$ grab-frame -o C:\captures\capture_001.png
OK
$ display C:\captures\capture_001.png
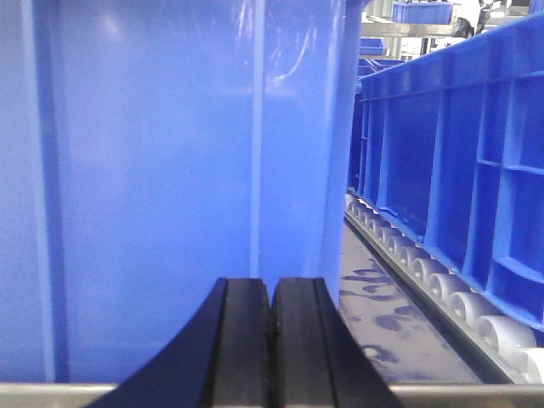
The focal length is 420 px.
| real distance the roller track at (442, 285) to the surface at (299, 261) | 158 millimeters |
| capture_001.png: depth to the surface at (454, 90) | 311 millimeters |
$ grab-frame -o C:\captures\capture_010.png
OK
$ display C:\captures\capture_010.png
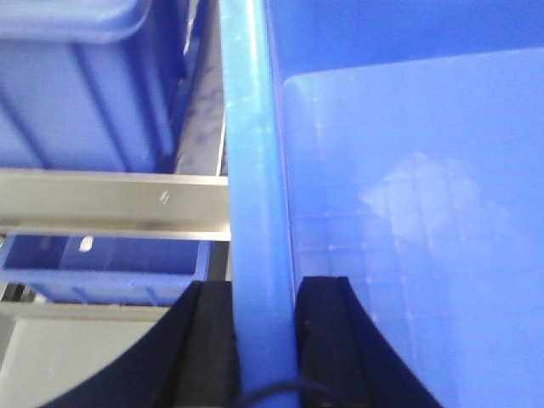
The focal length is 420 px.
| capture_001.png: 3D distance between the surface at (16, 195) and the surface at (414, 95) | 335 millimeters |
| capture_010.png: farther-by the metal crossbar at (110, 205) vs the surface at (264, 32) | 254 millimeters |
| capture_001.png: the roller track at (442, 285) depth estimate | 304 millimeters |
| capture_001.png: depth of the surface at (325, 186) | 190 millimeters |
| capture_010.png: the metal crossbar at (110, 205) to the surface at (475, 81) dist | 328 millimeters |
